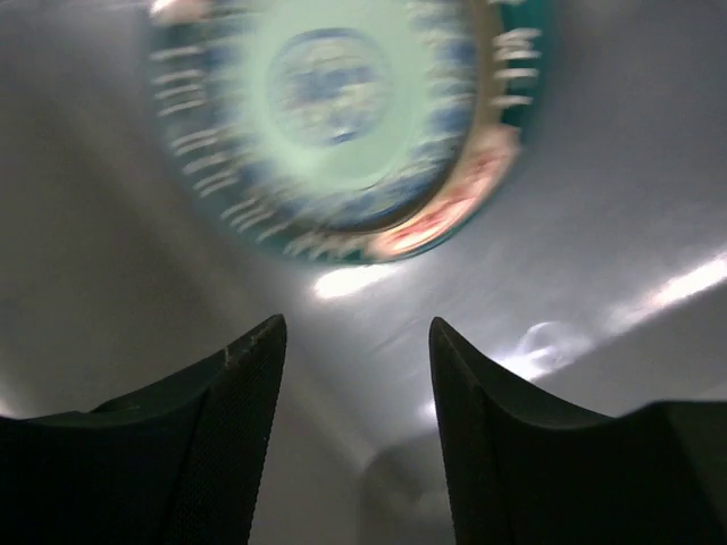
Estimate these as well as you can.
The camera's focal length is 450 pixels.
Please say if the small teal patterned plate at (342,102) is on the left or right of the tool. The answer is left.
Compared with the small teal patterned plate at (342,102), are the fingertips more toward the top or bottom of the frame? The fingertips are nearer the bottom of the frame than the small teal patterned plate at (342,102).
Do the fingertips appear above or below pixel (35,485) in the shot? The fingertips appear above pixel (35,485) in the shot.
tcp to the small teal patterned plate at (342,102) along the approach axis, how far About 14 centimetres.
